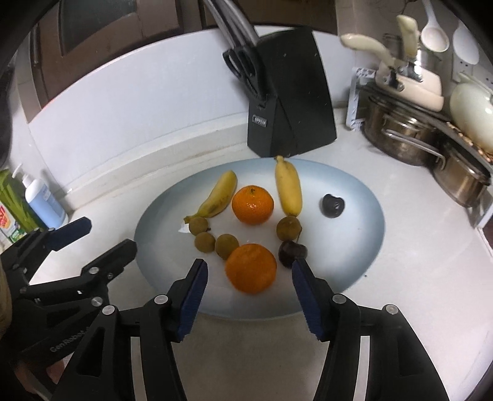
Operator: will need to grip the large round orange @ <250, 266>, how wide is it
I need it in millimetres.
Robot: ~44 millimetres
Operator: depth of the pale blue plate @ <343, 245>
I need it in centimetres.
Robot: ~19.3 centimetres
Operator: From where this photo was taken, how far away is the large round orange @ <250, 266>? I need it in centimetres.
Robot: ~15.5 centimetres
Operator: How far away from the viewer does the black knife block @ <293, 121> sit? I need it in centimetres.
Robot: ~27.6 centimetres
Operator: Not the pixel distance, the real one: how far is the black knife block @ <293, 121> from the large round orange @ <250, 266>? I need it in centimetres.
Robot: ~23.7 centimetres
